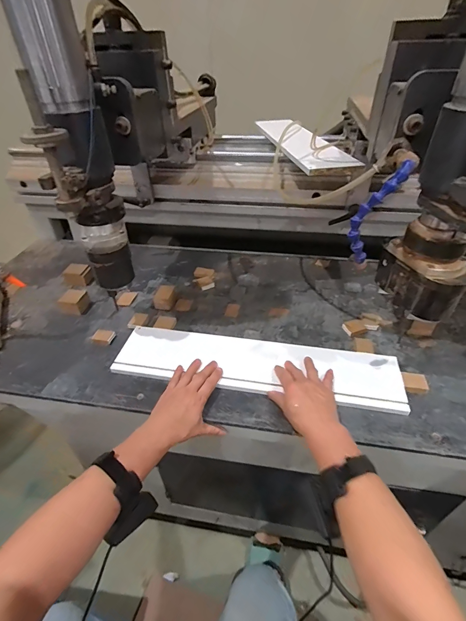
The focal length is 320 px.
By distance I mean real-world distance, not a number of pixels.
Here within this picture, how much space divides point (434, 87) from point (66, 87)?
488 millimetres

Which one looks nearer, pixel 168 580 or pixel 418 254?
pixel 418 254

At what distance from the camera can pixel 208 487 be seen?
1.177 metres

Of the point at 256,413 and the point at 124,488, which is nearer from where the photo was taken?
the point at 124,488

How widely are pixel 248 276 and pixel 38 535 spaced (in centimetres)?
64.7

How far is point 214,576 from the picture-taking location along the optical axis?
0.966 metres

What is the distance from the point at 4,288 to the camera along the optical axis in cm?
80.7

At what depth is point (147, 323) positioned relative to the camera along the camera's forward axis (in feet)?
2.275

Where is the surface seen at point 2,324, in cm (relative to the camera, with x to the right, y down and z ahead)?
(-50.2, 3.0, 70.1)

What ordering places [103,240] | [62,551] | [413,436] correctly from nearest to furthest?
1. [62,551]
2. [413,436]
3. [103,240]

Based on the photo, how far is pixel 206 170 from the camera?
2.718ft

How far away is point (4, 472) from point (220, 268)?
119.3 centimetres

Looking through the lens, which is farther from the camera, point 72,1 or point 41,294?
point 41,294

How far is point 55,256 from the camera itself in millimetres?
949

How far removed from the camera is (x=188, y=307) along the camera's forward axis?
2.465ft

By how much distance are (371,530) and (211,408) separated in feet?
0.916

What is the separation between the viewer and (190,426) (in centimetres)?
49.2

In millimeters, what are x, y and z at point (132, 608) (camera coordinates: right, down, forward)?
(-283, 838, 904)

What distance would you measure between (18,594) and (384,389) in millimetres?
536

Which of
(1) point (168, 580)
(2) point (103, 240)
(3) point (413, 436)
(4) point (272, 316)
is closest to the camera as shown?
(3) point (413, 436)

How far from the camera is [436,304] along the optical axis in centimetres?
47.7

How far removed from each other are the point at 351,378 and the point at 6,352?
2.184 ft

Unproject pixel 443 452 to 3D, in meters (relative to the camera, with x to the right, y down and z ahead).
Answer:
(0.310, 0.210, 0.475)
